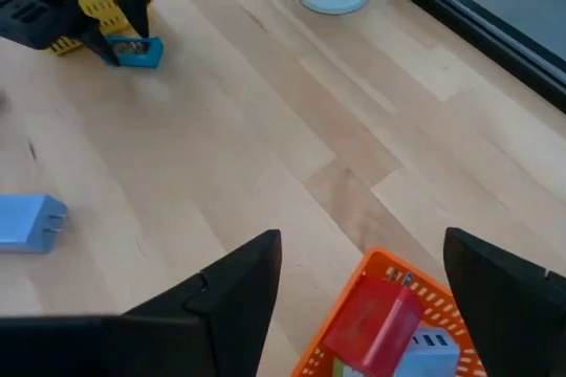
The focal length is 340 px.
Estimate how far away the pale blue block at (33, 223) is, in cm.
29.1
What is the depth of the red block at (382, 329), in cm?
22.2
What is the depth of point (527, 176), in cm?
34.6
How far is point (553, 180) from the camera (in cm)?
34.5
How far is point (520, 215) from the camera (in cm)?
32.7
